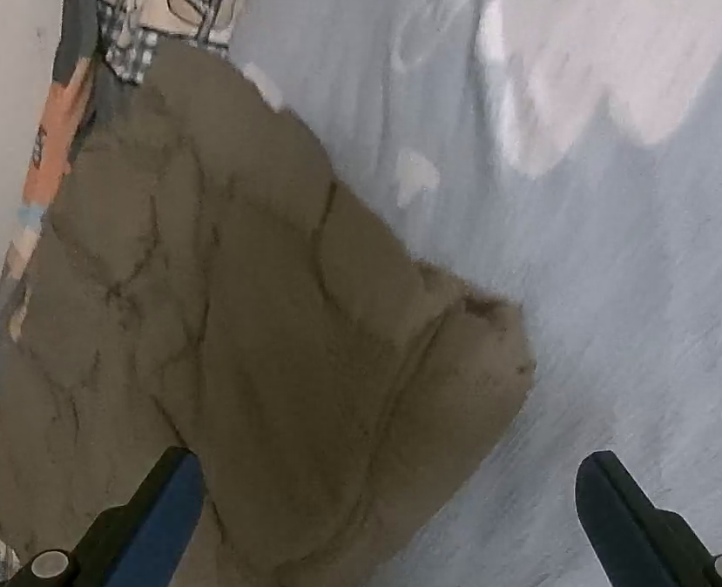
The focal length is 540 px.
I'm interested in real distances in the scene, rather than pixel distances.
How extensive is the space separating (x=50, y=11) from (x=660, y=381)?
1027 millimetres

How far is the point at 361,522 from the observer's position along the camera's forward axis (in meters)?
0.184

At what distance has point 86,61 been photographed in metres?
0.535

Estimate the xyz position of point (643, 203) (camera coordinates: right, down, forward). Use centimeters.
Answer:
(9.5, -3.1, 16.3)

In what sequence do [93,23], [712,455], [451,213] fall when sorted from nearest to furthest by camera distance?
1. [712,455]
2. [451,213]
3. [93,23]

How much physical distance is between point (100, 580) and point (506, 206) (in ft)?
0.619

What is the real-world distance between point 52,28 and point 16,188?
32.1 centimetres

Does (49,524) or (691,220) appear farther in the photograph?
(49,524)

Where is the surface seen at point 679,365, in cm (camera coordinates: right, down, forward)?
(9.7, 2.2, 14.4)

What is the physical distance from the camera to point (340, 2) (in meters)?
0.352

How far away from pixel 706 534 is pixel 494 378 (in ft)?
0.276

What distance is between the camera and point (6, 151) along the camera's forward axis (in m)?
0.847

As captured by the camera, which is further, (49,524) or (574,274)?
(49,524)

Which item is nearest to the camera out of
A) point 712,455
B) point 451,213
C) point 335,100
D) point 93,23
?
point 712,455

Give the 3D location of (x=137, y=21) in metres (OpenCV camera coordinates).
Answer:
(-0.226, -0.272, 0.457)

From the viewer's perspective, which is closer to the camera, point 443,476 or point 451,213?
point 443,476

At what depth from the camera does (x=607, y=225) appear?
173 mm

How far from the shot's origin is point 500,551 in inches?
6.95

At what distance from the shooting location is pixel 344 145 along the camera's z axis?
306mm

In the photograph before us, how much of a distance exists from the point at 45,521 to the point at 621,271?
37.2cm

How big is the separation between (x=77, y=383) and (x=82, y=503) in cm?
7.4

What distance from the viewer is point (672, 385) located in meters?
0.144

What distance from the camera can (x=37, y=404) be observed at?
0.319 metres
